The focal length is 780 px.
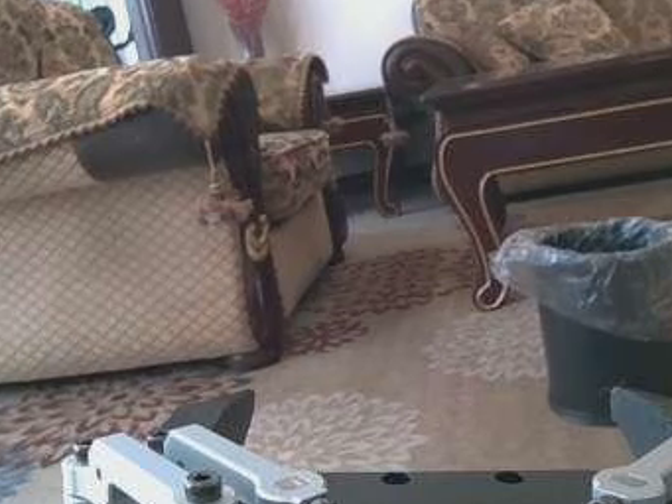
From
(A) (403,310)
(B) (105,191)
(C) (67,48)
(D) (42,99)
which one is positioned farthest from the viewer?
(C) (67,48)

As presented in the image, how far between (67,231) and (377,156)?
1.53 meters

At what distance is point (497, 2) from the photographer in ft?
10.63

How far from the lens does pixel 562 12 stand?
9.971 feet

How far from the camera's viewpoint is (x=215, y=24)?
382.8cm

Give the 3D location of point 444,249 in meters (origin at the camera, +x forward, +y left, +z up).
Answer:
(2.401, -0.340, 0.009)

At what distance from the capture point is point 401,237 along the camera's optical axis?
2.68 metres

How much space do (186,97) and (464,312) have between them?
31.12 inches

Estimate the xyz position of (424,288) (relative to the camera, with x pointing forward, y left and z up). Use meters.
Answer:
(2.045, -0.237, -0.096)

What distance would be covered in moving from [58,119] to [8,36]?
0.66 m

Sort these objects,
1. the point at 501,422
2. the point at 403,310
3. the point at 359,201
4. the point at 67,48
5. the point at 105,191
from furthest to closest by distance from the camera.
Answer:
the point at 359,201 → the point at 67,48 → the point at 403,310 → the point at 105,191 → the point at 501,422

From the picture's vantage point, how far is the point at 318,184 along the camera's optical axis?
6.841 feet

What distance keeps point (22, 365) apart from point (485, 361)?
1011 mm

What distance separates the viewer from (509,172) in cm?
161.8

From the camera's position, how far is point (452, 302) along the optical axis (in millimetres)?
1887

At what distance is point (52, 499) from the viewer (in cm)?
131.6

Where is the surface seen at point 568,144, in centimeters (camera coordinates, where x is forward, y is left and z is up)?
(164.3, -50.4, 23.2)

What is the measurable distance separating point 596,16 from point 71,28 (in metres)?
1.99

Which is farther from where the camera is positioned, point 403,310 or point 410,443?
point 403,310

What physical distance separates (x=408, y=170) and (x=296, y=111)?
1205 mm

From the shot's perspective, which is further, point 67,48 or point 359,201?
point 359,201

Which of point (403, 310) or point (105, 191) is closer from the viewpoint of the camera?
point (105, 191)

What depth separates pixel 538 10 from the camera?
3067 millimetres
